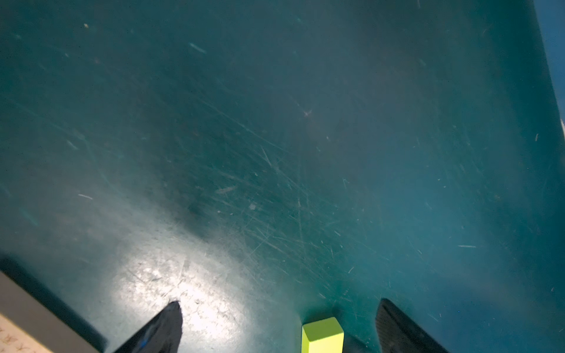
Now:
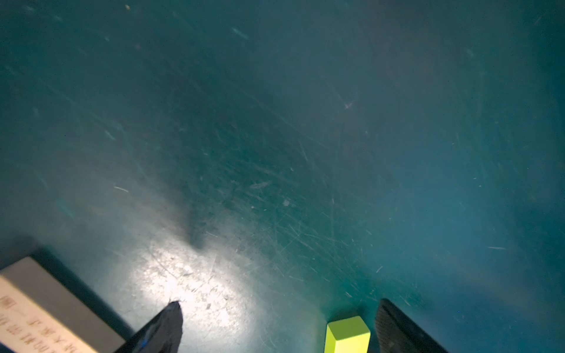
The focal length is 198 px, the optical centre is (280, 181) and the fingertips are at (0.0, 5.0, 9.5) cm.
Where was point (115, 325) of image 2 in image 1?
[83, 332]
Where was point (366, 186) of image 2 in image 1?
[331, 188]
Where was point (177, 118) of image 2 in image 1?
[138, 127]
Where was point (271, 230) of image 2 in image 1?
[239, 234]
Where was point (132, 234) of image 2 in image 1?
[98, 240]
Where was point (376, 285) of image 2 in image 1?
[349, 285]
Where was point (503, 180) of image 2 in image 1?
[467, 180]
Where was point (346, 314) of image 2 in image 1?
[321, 315]
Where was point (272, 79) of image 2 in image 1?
[231, 89]
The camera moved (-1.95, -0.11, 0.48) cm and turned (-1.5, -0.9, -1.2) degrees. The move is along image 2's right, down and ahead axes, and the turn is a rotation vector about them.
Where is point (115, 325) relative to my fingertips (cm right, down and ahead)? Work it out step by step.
In image 1: (83, 332)
Lens distortion: small
With the camera's turn undone = (83, 332) rotated by (1.5, 0.9, 1.2) degrees = (90, 318)
Disparity in x = 90 - 115 = -25 px
Pixels from centre = 90 - 280 = -190 px
Depth = (focal length * move right - pixels from centre * move ahead) / disparity = (198 * (-1.95) - (-190) * 0.48) / (-25) = (-386.1 - (-91.2)) / (-25) = -294.9 / (-25) = 11.8 cm
Right of the camera ≈ -9.9 cm
Down from the camera ≈ 8.0 cm
Offset = (right, down, depth) - fingertips = (-9.9, 8.0, 11.8) - (0.0, 5.0, 9.5) = (-9.9, 3.0, 2.3) cm
If I closed now, would that point be between the fingertips? no
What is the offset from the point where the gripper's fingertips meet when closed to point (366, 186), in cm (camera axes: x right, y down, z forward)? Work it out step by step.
In image 1: (331, 188)
Lens distortion: small
With the camera's turn undone = (331, 188) rotated by (1.5, 0.9, 1.2) degrees = (334, 184)
Disparity in x = 334 - 366 = -32 px
Pixels from centre = 334 - 280 = 54 px
Depth = (focal length * move right - pixels from centre * move ahead) / disparity = (198 * (-1.95) - 54 * 0.48) / (-32) = (-386.1 - 25.92) / (-32) = -412.02 / (-32) = 12.9 cm
Right of the camera = (x - centre x) * depth / focal length = (366 - 280) * 12.9 / 198 = 5.6 cm
Down from the camera = (y - centre y) * depth / focal length = (186 - 181) * 12.9 / 198 = 0.3 cm
Offset = (right, down, depth) - fingertips = (5.6, 0.3, 12.9) - (0.0, 5.0, 9.5) = (5.6, -4.7, 3.4) cm
If I closed now, would that point be between the fingertips? no
